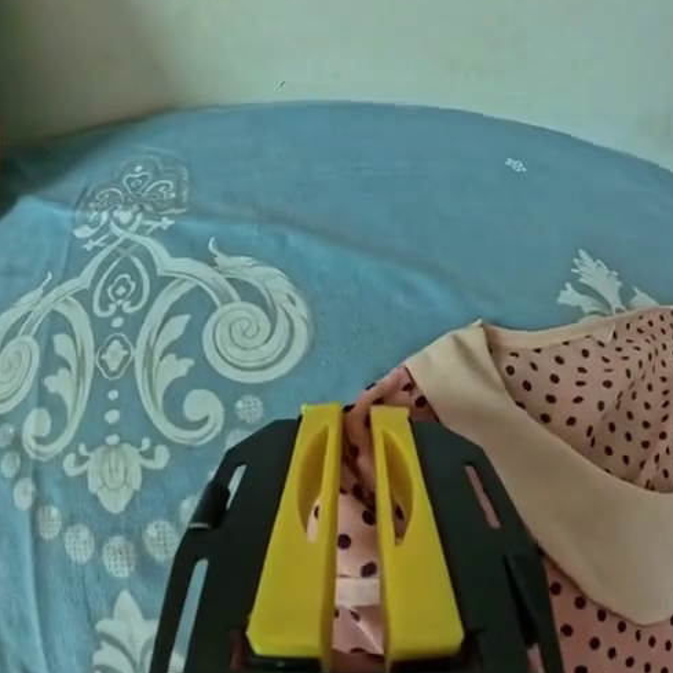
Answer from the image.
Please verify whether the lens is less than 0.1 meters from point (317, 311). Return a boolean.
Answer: False
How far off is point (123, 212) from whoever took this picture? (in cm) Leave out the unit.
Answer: 27.2
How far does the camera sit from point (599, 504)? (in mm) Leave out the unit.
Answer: 156
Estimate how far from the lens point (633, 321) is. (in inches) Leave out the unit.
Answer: 9.5
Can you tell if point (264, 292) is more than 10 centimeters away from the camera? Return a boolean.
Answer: True
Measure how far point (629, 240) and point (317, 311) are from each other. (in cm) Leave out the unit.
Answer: 32.5
